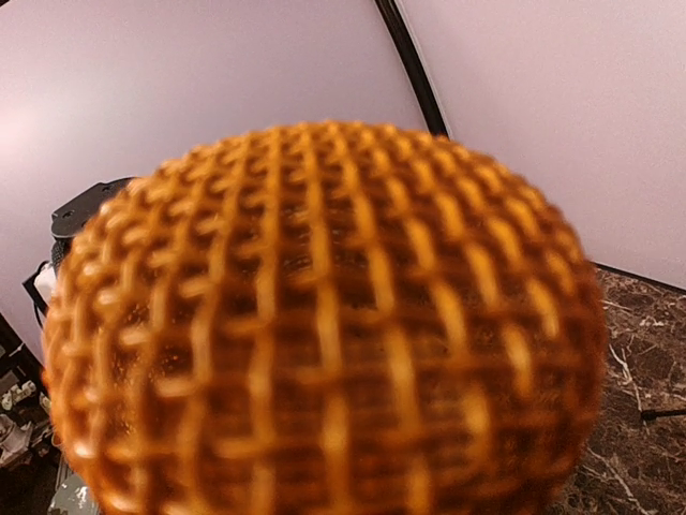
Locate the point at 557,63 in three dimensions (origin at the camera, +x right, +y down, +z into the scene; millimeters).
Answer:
(375, -324, 474)

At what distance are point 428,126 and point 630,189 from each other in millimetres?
488

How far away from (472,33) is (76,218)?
714mm

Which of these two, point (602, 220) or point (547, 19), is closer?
point (547, 19)

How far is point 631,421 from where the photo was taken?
0.337m

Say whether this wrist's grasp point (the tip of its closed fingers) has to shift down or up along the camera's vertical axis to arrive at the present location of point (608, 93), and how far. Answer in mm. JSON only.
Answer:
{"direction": "up", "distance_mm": 311}

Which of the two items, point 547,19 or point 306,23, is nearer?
point 547,19

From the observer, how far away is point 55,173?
0.511 meters

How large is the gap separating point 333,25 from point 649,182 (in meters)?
0.672

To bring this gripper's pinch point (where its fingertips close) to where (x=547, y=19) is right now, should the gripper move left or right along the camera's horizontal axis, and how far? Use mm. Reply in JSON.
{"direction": "right", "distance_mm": 345}

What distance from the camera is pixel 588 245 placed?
616 mm

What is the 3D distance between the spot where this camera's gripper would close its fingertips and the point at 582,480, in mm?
433

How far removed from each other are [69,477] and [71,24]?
37.99 inches

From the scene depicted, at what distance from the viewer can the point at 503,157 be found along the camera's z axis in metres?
0.710

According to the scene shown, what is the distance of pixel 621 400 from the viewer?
369 mm

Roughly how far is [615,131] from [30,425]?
5.493 feet

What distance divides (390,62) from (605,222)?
1.858 ft

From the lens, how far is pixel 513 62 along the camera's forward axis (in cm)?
54.7

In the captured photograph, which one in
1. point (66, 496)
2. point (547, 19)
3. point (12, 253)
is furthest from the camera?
point (66, 496)

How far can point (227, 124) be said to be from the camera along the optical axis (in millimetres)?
631

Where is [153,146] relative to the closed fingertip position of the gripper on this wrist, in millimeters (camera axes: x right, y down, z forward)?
(-320, -252, 489)

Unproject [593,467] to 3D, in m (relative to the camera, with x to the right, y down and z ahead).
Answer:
(0.320, 0.256, 0.322)

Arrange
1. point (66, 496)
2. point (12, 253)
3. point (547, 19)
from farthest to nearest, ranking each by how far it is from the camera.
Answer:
point (66, 496)
point (12, 253)
point (547, 19)

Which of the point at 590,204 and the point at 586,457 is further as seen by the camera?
the point at 590,204

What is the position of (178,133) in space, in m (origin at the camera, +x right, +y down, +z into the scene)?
(-0.278, -0.224, 0.596)

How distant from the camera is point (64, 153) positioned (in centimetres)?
51.2

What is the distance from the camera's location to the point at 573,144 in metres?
0.539
